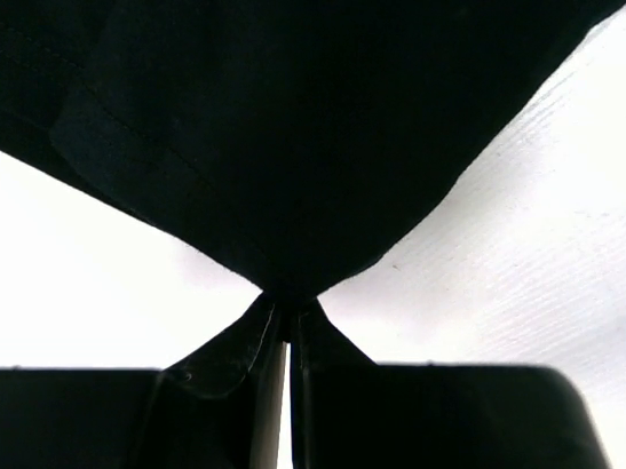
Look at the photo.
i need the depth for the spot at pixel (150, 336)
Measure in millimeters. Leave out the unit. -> 209
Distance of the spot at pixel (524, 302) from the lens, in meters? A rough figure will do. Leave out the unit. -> 0.16
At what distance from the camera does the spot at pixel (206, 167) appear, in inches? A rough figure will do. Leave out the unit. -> 6
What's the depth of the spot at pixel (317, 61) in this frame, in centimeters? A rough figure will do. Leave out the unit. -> 12
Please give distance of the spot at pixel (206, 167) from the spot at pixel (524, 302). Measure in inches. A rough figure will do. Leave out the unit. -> 5
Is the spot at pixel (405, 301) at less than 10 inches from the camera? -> yes
